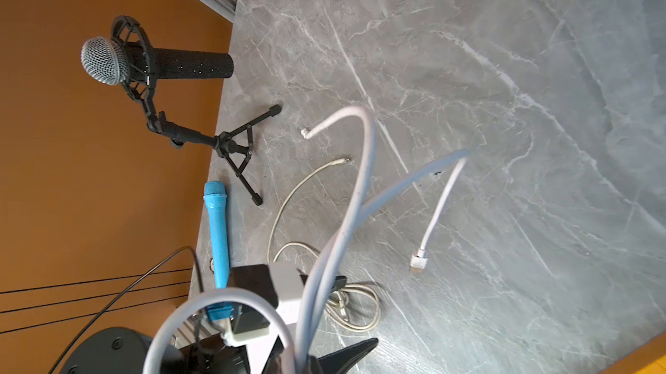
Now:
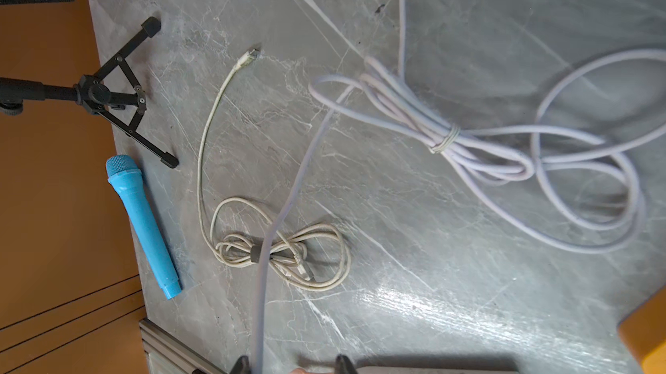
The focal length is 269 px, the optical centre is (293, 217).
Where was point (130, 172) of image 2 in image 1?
[221, 195]
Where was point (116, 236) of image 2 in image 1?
[183, 234]
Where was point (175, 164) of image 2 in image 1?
[260, 203]
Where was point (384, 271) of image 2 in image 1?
[401, 331]
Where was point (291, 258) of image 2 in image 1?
[336, 301]
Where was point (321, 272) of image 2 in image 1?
[355, 318]
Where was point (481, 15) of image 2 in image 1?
[494, 204]
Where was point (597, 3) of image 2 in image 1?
[554, 226]
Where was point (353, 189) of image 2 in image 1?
[393, 270]
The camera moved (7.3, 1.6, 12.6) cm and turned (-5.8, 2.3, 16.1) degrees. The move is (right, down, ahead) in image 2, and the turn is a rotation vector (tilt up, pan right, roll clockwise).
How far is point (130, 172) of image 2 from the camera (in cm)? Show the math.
Same point in image 1: (221, 195)
Lens distortion: small
Corrected for the turn = (221, 195) rotated by (5.8, -2.3, -16.1) degrees = (201, 190)
Parallax in x = 201 - 130 = 71 px
Pixels from centre = 201 - 293 = -92 px
Depth = (focal length * move right - pixels from centre * move ahead) / parallax = (269 * 7.3 - (-92) * 12.6) / 71 = (1963.7 - (-1159.2)) / 71 = 3122.9 / 71 = 44.0 cm
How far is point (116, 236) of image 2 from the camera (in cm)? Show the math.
Same point in image 1: (183, 234)
Lens distortion: small
Corrected for the turn = (183, 234) rotated by (5.8, -2.3, -16.1) degrees = (177, 239)
Parallax in x = 177 - 116 = 61 px
Pixels from centre = 177 - 293 = -116 px
Depth = (focal length * move right - pixels from centre * move ahead) / parallax = (269 * 7.3 - (-116) * 12.6) / 61 = (1963.7 - (-1461.6)) / 61 = 3425.3 / 61 = 56.2 cm
